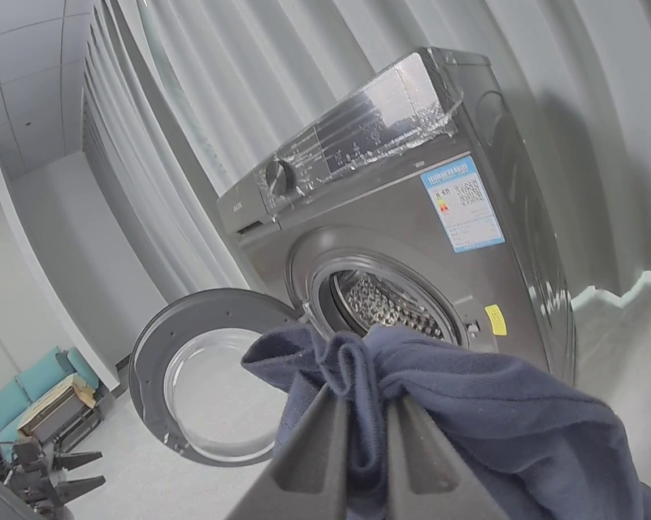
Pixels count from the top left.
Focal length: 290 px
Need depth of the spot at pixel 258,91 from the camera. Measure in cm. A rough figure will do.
111 centimeters

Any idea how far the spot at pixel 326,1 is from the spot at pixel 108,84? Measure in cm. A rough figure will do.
182 centimeters

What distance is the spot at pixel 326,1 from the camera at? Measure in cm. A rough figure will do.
78 centimeters

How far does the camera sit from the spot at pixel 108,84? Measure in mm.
1629 millimeters

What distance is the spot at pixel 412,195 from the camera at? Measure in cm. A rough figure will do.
35 centimeters

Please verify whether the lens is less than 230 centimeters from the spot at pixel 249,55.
Yes

